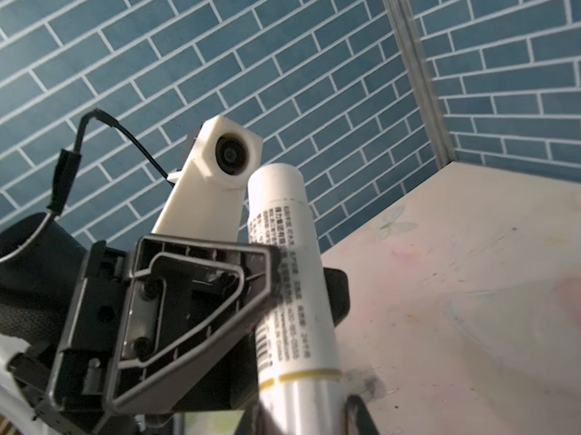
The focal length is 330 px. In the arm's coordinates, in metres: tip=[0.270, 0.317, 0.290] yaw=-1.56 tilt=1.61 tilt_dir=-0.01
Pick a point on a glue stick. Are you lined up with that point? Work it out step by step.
Glue stick: at (293, 273)
Spot straight below the gripper: (297, 415)
Error right in the picture ≈ 0.012 m
Error up in the picture ≈ 0.024 m
Picture right, in the arm's axes = (cos(yaw), sin(yaw)) = (cos(-1.56), sin(-1.56)) = (0.011, -1.000)
Picture up, in the arm's axes = (-sin(yaw), cos(yaw)) = (1.000, 0.011)
Move = error right × picture right + error up × picture up = 0.012 × (0.011, -1.000) + 0.024 × (1.000, 0.011) = (0.024, -0.012) m
New position = tip + move = (0.270, 0.317) + (0.024, -0.012) = (0.294, 0.305) m
Length of the move = √(0.024² + (-0.012)²) = 0.027 m
Lined up (within 0.02 m)? 0.027 ≥ 0.02, so no
